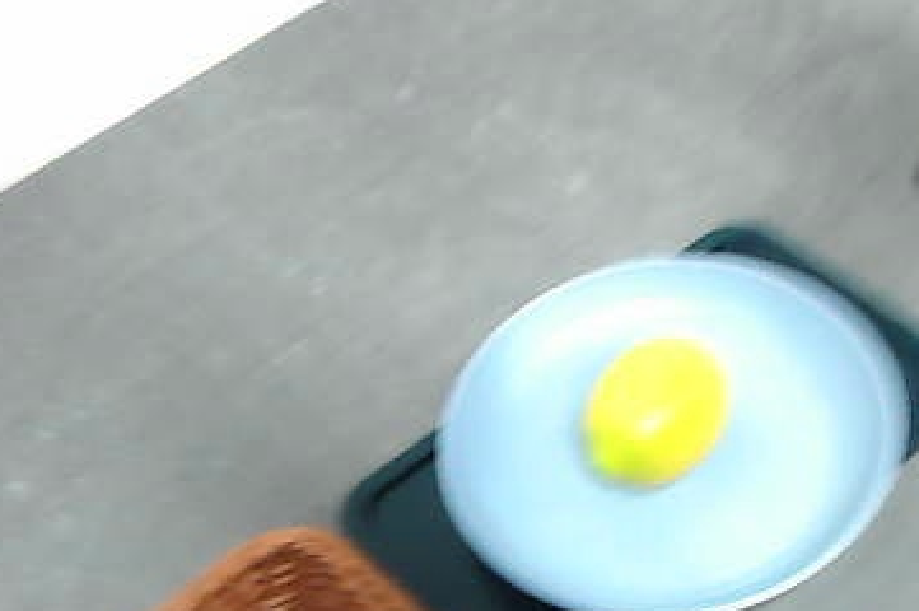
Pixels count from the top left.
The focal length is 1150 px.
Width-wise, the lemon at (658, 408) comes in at 0.061 m.
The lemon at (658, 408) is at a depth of 0.489 m.
